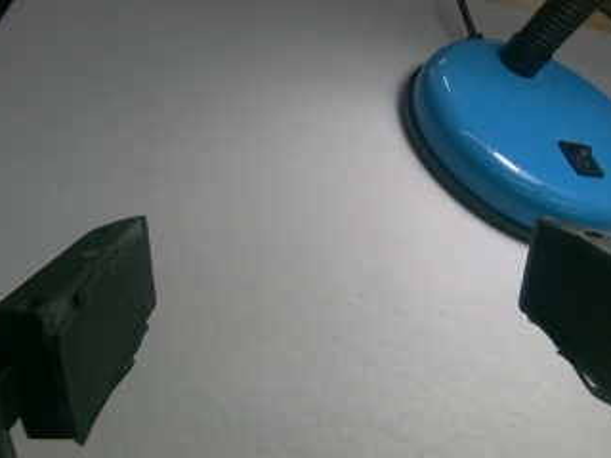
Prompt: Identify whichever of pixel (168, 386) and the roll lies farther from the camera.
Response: Roll not visible

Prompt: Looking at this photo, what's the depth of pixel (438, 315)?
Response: 6 inches

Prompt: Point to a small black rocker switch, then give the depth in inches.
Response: (581, 161), 8 inches

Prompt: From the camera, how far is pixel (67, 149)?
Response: 6 inches

